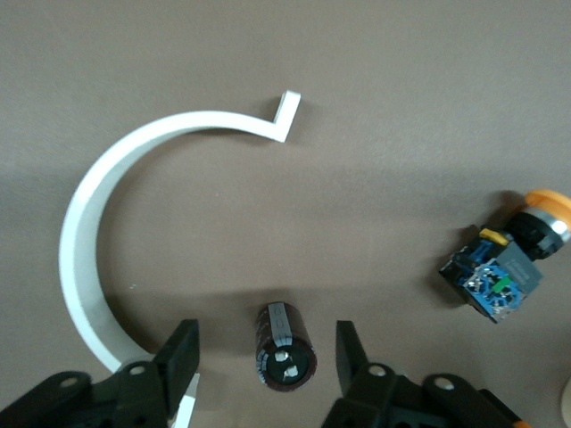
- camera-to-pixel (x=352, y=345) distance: 134 mm
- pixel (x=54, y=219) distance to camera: 187 mm
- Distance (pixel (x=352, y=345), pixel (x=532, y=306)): 167 mm
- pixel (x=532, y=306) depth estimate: 228 mm
